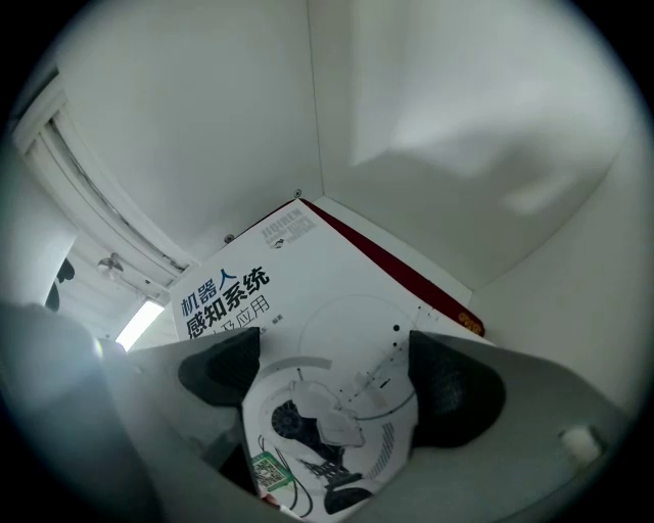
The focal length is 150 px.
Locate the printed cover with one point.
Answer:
(308, 295)

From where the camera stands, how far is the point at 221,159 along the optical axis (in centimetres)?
13.4

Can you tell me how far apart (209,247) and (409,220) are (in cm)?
27.4

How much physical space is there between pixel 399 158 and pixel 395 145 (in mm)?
14

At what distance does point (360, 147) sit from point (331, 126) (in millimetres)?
51

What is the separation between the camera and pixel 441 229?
0.499ft

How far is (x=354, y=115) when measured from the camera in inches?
5.44

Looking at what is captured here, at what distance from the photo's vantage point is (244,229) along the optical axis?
21.7cm

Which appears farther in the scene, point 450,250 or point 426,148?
point 450,250

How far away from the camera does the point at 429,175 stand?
128 mm

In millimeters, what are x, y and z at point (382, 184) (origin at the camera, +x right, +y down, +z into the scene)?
(66, -90, 176)

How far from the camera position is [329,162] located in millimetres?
212

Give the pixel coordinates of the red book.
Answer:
(408, 270)

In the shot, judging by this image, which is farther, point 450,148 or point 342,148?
point 342,148

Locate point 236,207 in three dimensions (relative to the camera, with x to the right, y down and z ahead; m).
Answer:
(-0.127, -0.067, 0.187)

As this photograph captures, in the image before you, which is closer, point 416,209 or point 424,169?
point 424,169

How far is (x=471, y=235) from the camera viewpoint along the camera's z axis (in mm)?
128

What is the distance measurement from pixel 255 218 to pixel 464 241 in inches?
10.94

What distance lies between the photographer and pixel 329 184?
9.61 inches
